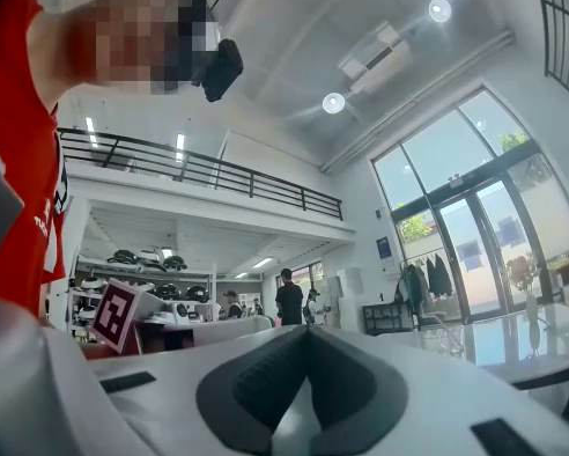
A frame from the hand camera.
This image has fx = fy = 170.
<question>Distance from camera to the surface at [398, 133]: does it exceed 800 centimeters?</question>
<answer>no</answer>
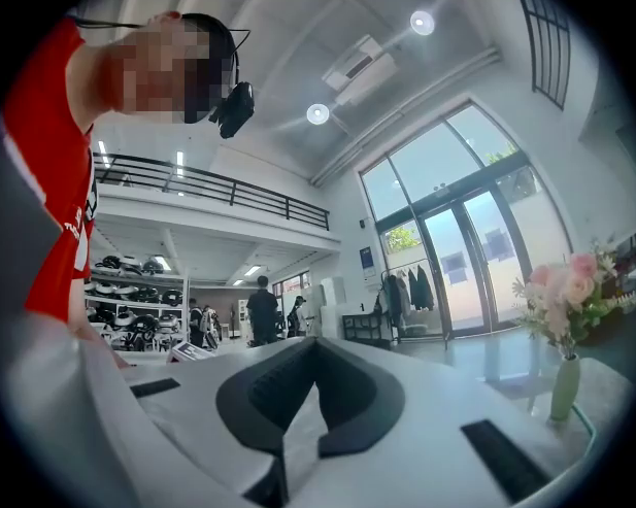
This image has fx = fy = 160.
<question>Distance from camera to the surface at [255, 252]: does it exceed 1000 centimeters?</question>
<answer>no</answer>
